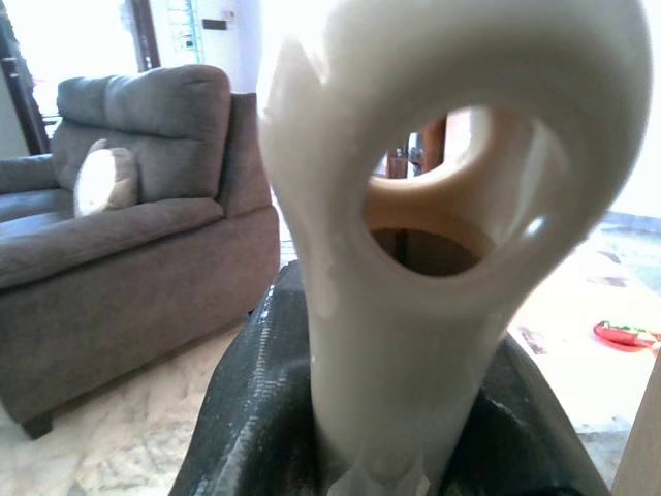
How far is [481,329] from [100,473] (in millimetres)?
1139

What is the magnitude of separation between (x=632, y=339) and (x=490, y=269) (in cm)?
149.2

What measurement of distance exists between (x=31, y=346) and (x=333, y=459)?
107.4cm

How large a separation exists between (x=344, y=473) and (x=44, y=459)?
1.214 metres

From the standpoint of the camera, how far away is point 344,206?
5.2 cm

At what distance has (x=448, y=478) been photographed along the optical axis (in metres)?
0.061

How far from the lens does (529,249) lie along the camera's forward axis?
58 mm

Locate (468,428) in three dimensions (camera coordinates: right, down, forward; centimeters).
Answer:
(2.0, 2.7, 6.2)

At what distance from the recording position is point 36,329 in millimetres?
891

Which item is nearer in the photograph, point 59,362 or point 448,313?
point 448,313

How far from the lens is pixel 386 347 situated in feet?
0.200

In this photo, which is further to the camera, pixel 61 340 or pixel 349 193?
pixel 61 340

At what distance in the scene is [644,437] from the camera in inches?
28.08

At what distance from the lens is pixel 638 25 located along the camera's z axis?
0.043 meters

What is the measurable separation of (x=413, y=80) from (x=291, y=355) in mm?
41

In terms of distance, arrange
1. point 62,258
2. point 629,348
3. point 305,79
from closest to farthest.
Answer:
point 305,79
point 62,258
point 629,348

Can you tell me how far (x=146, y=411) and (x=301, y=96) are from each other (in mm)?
1231

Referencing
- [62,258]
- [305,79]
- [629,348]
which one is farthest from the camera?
[629,348]

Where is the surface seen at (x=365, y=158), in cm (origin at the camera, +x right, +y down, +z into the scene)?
(0.4, -1.0, 4.9)

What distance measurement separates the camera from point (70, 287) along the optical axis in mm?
918

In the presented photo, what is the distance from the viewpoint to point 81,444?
39.31 inches

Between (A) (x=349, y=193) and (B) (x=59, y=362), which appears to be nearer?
(A) (x=349, y=193)

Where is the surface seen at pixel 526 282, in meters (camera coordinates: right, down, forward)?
(0.028, 0.005, 0.061)
